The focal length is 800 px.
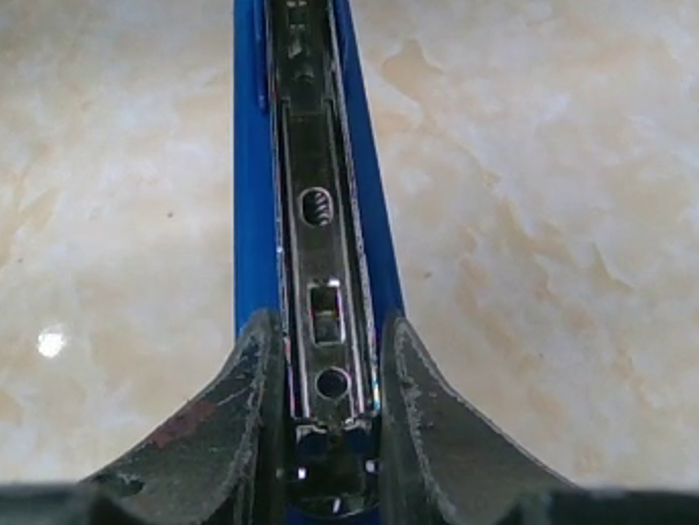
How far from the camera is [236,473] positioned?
8.0 cm

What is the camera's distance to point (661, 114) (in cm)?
38.8

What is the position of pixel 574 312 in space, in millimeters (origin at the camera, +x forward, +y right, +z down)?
(348, 98, 22)

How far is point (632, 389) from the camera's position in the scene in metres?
0.330

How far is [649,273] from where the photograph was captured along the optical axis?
13.86 inches

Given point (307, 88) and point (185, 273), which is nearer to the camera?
point (307, 88)

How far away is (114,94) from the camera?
42.9 centimetres

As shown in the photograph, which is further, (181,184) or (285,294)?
(181,184)

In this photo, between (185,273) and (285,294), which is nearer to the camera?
(285,294)

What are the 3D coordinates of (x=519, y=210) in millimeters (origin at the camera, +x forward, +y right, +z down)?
(373, 80, -25)

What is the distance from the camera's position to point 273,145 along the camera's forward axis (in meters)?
0.157

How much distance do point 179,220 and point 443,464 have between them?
32.1 centimetres

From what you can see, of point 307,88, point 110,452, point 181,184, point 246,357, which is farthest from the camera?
point 181,184

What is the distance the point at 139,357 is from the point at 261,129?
219 mm

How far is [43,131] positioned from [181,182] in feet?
0.286

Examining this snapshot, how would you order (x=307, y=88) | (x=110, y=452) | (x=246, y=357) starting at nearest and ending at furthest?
(x=246, y=357) < (x=307, y=88) < (x=110, y=452)

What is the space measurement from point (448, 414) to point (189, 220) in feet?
1.001

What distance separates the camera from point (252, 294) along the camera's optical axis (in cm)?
15.4

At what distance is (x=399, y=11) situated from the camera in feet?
1.427

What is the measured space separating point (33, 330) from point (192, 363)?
0.079m

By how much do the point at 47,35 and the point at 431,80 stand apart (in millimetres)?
223

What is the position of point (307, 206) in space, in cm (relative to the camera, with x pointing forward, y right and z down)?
(15.0, -0.8, -1.1)

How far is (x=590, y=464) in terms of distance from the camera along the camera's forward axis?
319mm
